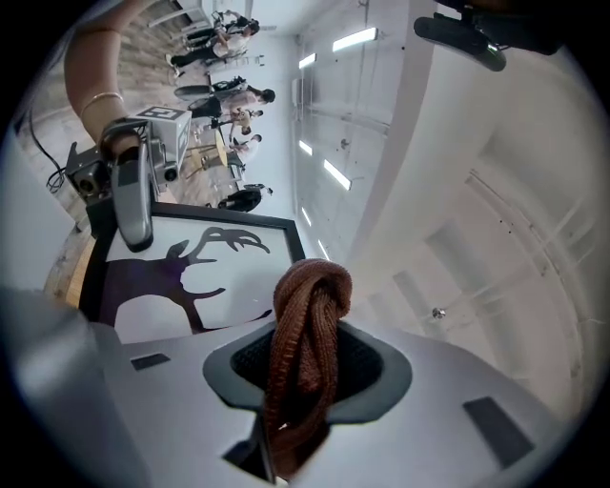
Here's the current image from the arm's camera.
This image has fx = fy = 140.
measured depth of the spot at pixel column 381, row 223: 1.34 m
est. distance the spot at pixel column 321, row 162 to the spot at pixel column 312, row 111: 1.91 m
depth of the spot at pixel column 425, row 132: 0.66 m
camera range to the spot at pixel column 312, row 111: 4.06 m
